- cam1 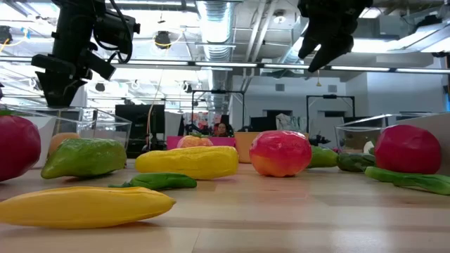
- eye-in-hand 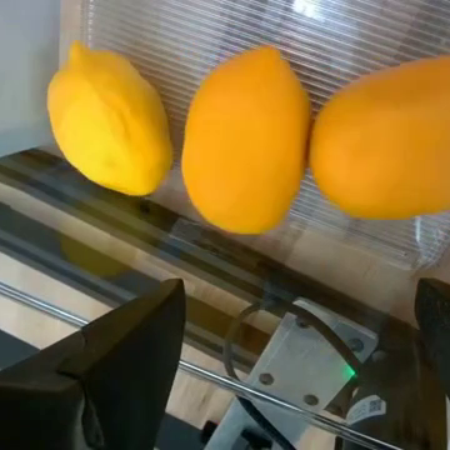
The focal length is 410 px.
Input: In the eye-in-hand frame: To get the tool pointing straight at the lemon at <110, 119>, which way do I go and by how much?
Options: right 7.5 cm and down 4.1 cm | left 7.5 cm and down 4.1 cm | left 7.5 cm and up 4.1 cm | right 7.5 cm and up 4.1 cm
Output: left 7.5 cm and up 4.1 cm
